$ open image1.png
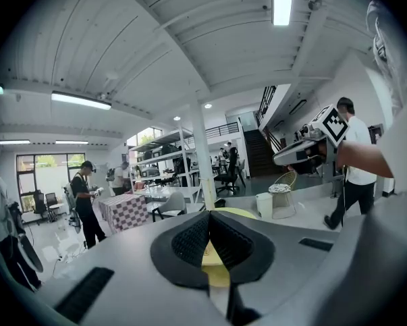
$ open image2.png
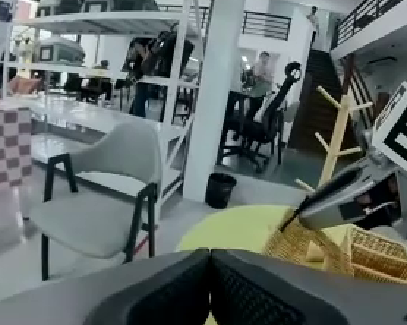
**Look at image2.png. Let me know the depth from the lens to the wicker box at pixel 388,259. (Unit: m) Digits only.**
0.32

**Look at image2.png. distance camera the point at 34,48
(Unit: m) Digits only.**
1.64

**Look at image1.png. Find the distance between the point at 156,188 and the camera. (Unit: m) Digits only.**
2.83

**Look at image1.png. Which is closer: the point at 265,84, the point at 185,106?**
point at 265,84

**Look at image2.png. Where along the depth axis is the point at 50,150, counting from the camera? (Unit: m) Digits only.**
2.13

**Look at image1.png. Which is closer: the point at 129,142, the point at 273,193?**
point at 273,193

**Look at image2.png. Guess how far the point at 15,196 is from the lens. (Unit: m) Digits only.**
1.37

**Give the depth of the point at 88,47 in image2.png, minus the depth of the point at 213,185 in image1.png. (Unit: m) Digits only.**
4.10

